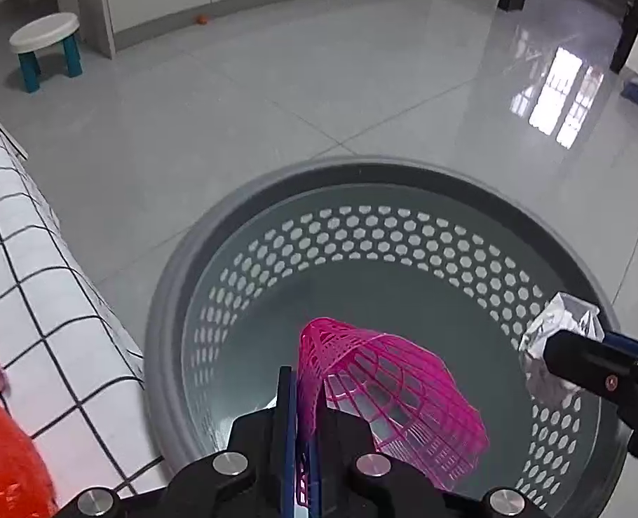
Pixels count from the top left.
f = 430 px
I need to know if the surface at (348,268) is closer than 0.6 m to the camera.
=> yes
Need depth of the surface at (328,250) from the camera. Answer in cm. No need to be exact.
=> It's about 32 cm away.
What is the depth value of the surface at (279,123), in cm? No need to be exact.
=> That's 107 cm.
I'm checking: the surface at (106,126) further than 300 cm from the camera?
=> no
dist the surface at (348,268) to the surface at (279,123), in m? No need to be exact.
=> I get 0.83 m.
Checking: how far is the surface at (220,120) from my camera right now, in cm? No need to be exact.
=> Depth: 107 cm.
